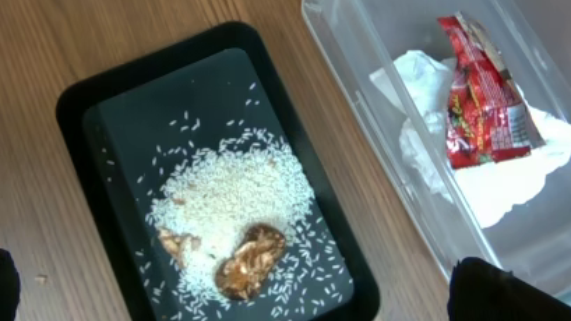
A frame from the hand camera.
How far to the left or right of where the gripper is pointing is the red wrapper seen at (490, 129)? 203 millimeters to the right
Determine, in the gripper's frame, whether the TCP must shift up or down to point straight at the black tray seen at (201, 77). down
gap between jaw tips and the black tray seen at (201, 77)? 337 millimeters
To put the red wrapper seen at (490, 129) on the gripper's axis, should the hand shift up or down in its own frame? down
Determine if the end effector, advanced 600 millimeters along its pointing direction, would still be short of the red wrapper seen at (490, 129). no
